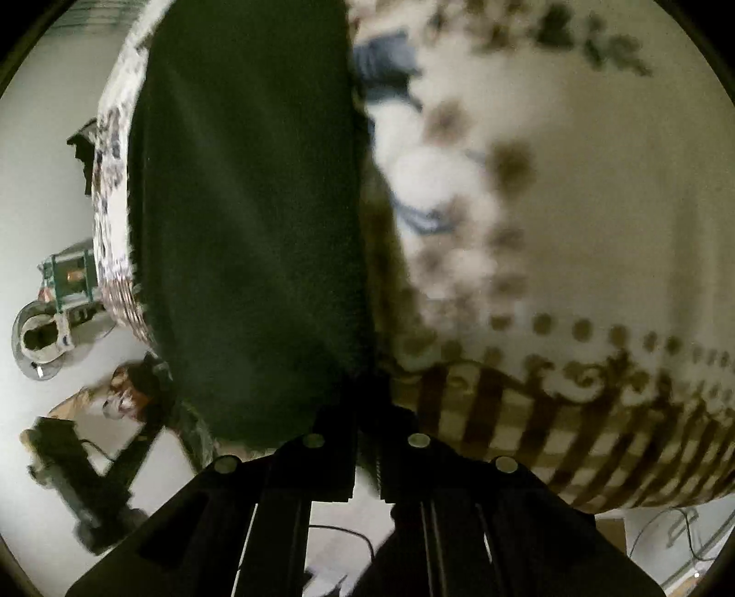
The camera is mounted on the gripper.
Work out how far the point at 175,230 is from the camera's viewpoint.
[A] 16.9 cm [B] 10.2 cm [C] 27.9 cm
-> B
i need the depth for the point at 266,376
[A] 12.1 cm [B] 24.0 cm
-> A
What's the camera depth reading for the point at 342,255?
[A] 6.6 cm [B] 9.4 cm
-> B
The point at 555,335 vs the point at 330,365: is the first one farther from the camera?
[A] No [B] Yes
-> A
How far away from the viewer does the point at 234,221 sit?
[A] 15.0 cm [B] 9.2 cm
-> B
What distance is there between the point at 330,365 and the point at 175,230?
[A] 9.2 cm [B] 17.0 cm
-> A
